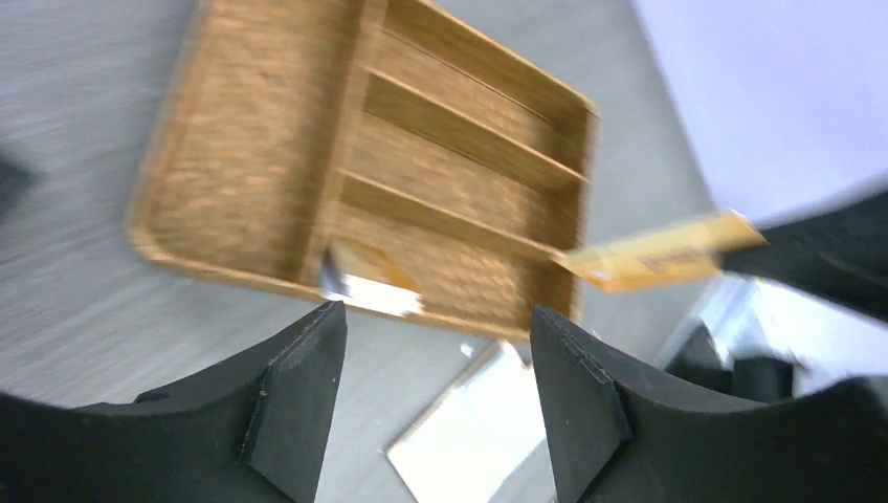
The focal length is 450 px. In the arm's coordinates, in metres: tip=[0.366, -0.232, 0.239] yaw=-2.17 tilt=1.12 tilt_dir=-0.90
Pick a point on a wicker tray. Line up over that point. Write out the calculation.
Wicker tray: pixel (390, 136)
Going straight down, the gripper lands at: (282, 319)
Error right in the picture ≈ 0.083 m
Error up in the picture ≈ 0.162 m
Picture right, in the arm's axes = (cos(yaw), sin(yaw)) = (cos(-2.17), sin(-2.17)) = (-0.564, -0.826)
Picture up, in the arm's axes = (-sin(yaw), cos(yaw)) = (0.826, -0.564)
Move = error right · picture right + error up · picture up = 0.083 · (-0.564, -0.826) + 0.162 · (0.826, -0.564) = (0.087, -0.160) m
New position = tip + move = (0.366, -0.232) + (0.087, -0.160) = (0.453, -0.392) m
Length of the move = √(0.087² + (-0.160)²) = 0.182 m
Lined up before moving (within 0.02 m)? 0.182 ≥ 0.02, so no
